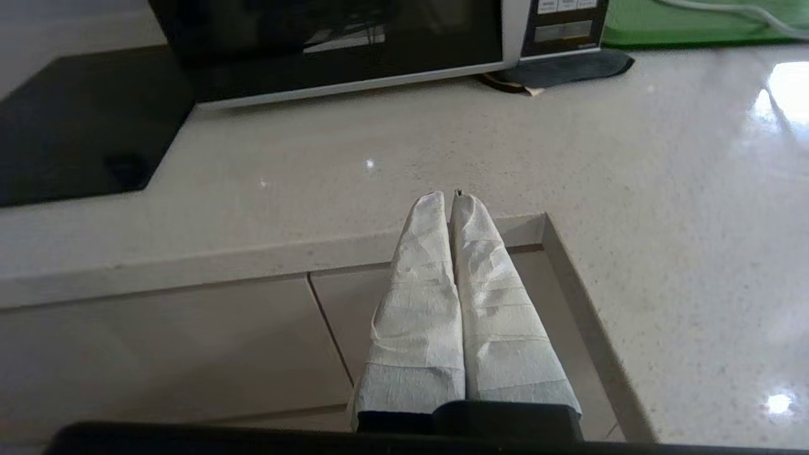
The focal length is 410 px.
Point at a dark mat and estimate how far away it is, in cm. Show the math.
Location: (556, 66)
Edges: (492, 80), (634, 60)
Apparent size = √((634 - 492)² + (80 - 60)²) = 143 px
True size ≈ 18.2 cm
Depth = focal length × true size / apparent size = 410 × 18.2 / 143 = 52.2 cm
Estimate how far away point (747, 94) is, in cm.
44.3
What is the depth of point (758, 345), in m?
0.252
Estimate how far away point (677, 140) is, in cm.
40.1
